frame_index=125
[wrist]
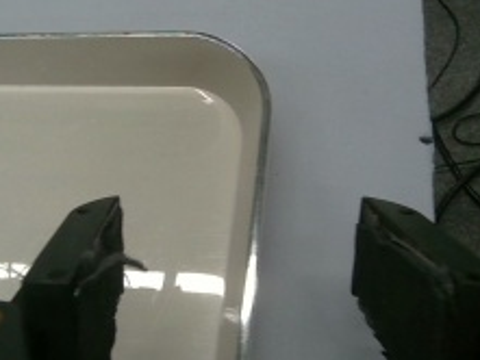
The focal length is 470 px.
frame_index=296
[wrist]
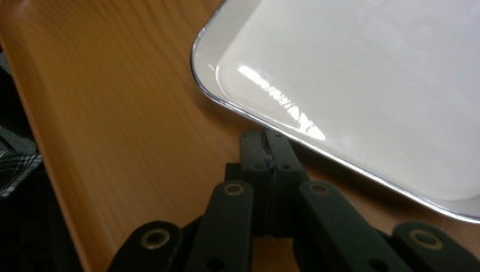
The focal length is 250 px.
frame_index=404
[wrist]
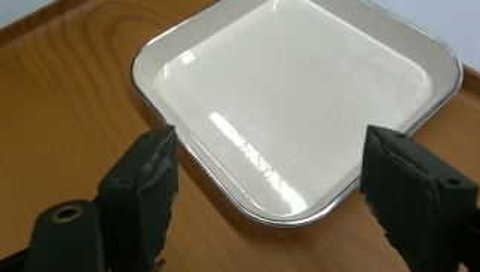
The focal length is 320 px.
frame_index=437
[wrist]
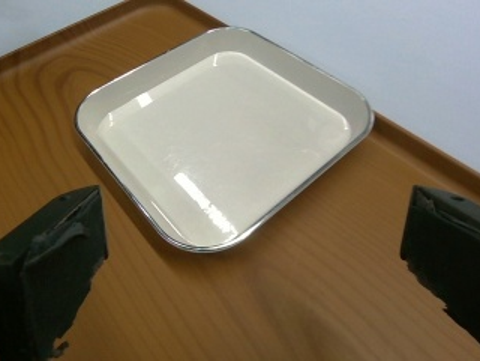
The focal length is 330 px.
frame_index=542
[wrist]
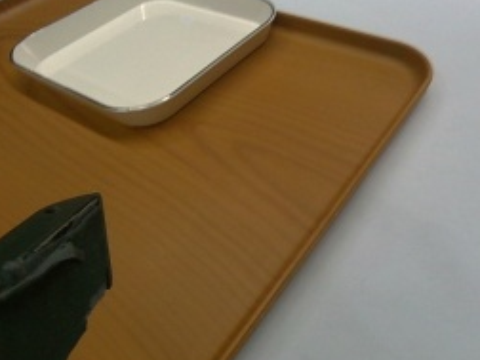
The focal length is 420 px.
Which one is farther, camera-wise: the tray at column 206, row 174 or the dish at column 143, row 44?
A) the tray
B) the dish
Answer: B
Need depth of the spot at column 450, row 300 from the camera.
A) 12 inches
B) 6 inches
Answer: B
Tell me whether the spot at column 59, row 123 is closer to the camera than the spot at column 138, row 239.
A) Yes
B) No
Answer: B
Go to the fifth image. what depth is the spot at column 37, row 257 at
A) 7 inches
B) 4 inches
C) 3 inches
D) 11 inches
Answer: C
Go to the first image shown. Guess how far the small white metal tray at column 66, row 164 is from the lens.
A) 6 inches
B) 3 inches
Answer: A
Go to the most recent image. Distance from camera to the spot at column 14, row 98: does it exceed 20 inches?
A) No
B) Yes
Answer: A
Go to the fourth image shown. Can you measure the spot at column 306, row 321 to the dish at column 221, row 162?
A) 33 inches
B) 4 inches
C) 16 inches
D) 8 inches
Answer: B
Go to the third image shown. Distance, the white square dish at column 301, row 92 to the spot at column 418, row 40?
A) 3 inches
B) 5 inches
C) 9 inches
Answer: A
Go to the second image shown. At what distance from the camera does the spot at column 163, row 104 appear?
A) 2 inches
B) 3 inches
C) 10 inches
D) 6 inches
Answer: D
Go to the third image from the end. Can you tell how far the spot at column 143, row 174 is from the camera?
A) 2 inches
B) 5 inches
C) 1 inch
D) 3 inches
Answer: D
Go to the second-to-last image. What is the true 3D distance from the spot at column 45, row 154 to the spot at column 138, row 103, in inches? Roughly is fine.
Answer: 3 inches
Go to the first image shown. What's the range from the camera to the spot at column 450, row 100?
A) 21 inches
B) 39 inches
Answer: B
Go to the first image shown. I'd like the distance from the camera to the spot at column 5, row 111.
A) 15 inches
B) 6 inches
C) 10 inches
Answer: B
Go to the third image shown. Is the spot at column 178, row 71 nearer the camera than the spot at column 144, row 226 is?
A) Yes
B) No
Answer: B
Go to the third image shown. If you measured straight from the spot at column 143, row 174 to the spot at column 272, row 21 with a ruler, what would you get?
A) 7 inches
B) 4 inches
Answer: A
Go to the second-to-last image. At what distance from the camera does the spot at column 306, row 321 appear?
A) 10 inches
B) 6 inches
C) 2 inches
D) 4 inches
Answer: B
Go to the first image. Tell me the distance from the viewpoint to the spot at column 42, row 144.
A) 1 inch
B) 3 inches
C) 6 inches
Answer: C
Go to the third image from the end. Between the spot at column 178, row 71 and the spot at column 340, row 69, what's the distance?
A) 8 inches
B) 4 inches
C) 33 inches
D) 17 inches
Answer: B
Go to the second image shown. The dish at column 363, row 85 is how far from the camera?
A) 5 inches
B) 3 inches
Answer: A
